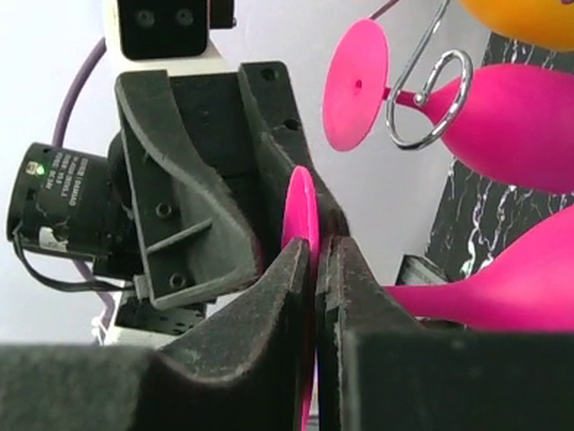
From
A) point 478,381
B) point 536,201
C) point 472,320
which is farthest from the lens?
point 536,201

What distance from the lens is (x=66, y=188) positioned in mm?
307

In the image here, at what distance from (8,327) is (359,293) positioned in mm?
825

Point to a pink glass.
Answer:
(517,125)

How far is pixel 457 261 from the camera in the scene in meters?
0.773

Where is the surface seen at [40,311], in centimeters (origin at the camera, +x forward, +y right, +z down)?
(82.0, -33.0, 12.8)

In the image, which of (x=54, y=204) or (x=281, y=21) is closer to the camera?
(x=54, y=204)

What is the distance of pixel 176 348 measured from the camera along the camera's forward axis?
80 millimetres

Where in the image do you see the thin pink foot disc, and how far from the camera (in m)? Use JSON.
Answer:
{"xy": [300, 208], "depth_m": 0.169}

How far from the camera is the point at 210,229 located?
0.211 m

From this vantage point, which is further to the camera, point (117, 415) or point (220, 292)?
point (220, 292)

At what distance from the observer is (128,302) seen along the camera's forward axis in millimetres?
389

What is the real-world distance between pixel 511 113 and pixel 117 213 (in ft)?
0.760

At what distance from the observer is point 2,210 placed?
0.776 meters

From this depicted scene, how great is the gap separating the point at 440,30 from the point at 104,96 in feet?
1.559

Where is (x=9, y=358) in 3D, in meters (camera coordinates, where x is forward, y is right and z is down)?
(0.035, -0.016, 0.008)

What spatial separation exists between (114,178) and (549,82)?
0.861 feet

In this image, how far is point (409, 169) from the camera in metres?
0.862

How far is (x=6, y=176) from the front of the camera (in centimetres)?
76.5
